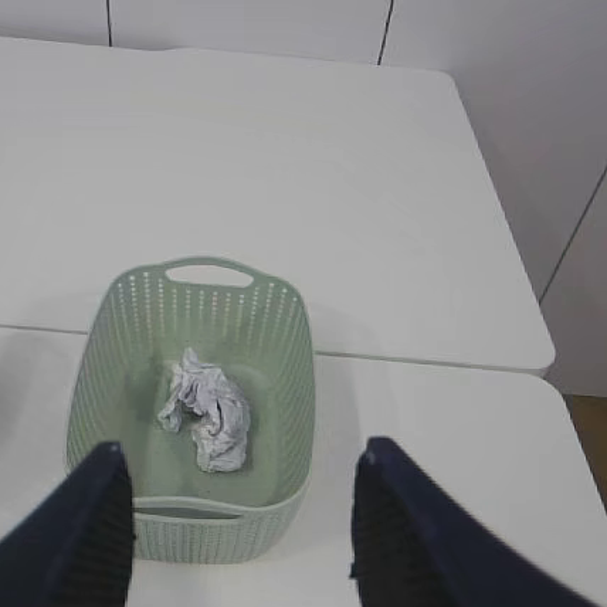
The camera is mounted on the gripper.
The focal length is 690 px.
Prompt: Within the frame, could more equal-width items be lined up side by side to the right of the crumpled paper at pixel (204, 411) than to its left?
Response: Yes.

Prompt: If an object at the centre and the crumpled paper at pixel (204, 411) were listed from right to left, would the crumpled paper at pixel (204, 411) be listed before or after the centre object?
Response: After.

